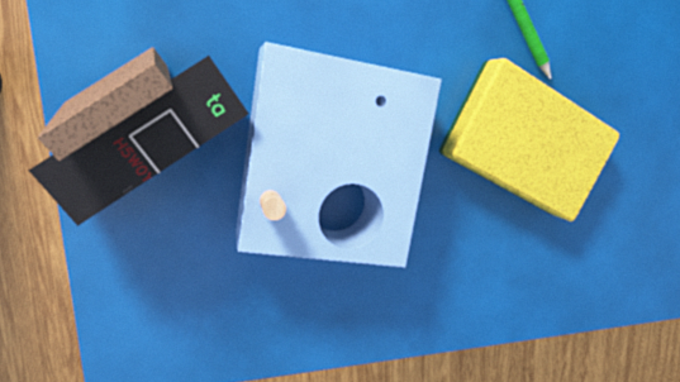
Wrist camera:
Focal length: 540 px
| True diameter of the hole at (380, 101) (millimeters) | 6mm |
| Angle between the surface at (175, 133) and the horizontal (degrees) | 0° |
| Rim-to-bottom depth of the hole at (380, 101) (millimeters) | 10mm |
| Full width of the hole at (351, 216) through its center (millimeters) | 40mm |
